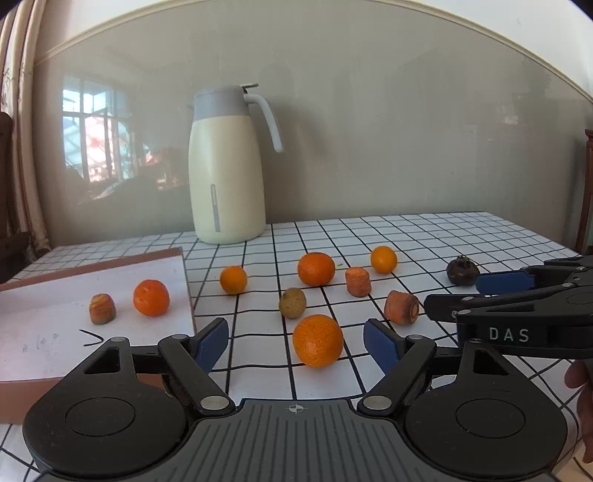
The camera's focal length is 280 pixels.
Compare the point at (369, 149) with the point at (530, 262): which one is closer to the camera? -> The point at (530, 262) is in front.
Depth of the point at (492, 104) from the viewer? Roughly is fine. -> 55cm.
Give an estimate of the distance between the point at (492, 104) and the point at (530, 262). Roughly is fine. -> That's roughly 52cm.
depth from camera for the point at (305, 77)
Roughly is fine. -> The camera is 50cm from the point at (305, 77).
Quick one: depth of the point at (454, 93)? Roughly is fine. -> Looks like 53cm.
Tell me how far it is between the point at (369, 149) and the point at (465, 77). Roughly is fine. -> It's about 38cm.
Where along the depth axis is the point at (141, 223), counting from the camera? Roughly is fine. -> Looks like 57cm.
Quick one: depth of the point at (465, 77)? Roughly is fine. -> Its depth is about 52cm.
